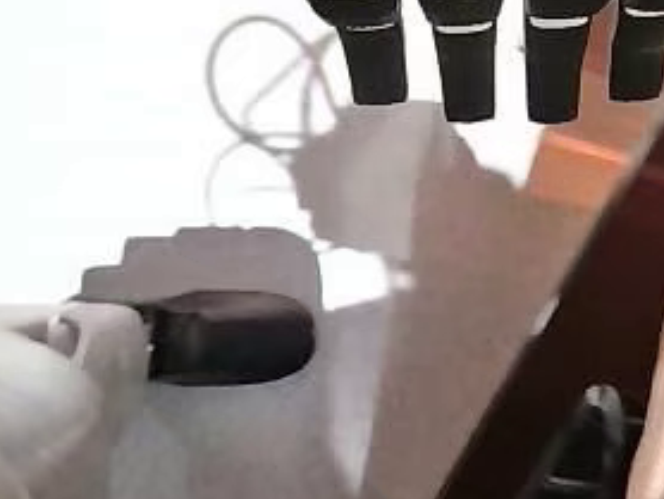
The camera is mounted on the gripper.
(1) please estimate depth for pixel (287,352)
(in centimeters) Number only.
Solution: 56.2
(2) I need the actual distance from pixel (53,206) to pixel (514,302), not the on-screen one. (in centimeters) Number only.
Solution: 32.7
(3) Quick one: depth of pixel (94,149) in centimeters? Number only.
Solution: 56.9
(4) the depth at pixel (134,163) in centimeters? Number only.
Solution: 57.2
(5) What's the camera depth reading for pixel (514,302) in centimeters? Number only.
Solution: 58.9
(6) Less than 100 cm between the lens and pixel (426,247)? (yes/no)
Solution: Yes
(7) How far is pixel (53,206) from where the picture was taken in centimeters? Number only.
Solution: 56.6
(8) How far is pixel (134,163) located from pixel (177,454) in centimeters? Number only.
Solution: 19.9
